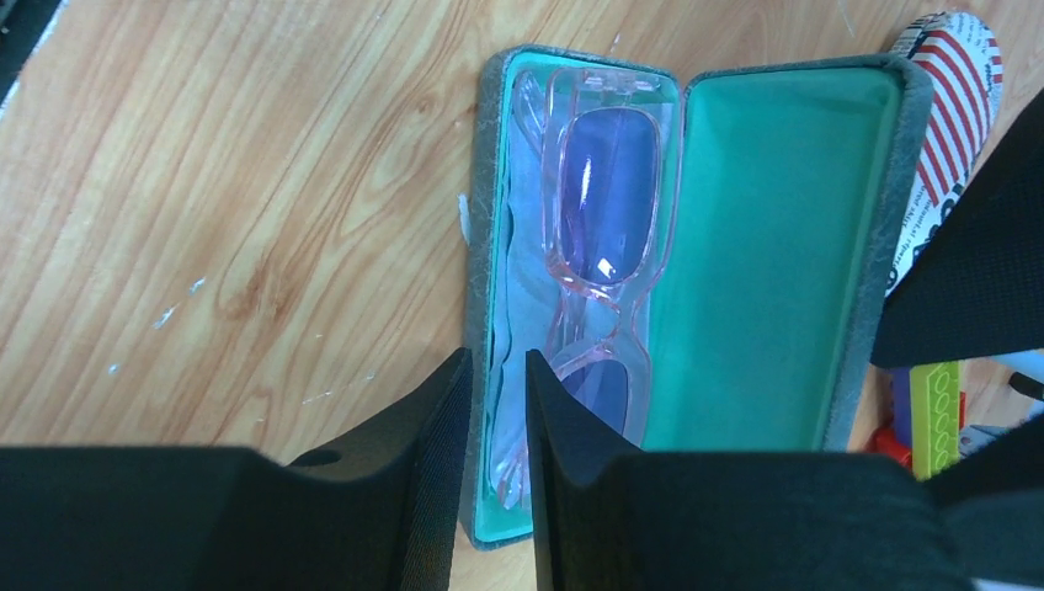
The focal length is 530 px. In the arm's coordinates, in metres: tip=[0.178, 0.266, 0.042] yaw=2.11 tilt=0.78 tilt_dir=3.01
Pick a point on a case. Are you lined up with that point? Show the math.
Case: at (795, 153)
Spot straight below the gripper: (459, 336)
Error right in the image ≈ 0.080 m
Error up in the image ≈ 0.057 m
Image right, in the arm's axes = (cos(yaw), sin(yaw)) = (cos(2.11), sin(2.11)) = (-0.513, 0.858)
Image up, in the arm's axes = (-sin(yaw), cos(yaw)) = (-0.858, -0.513)
Move = error right * image right + error up * image up = 0.080 * (-0.513, 0.858) + 0.057 * (-0.858, -0.513) = (-0.090, 0.039) m
Target = tip + move = (0.178, 0.266) + (-0.090, 0.039) = (0.088, 0.305) m
Length of the move = sqrt((-0.090)^2 + 0.039^2) = 0.098 m
Lined up (within 0.02 m)? 0.098 >= 0.02, so no
